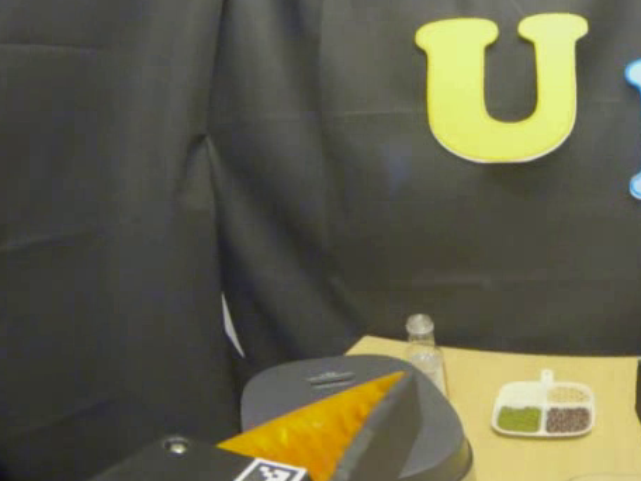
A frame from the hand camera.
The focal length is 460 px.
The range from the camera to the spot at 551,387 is 693mm.
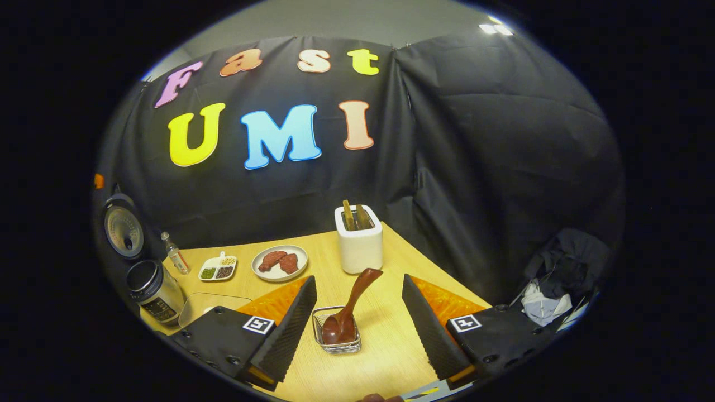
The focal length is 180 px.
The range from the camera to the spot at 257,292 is 420mm.
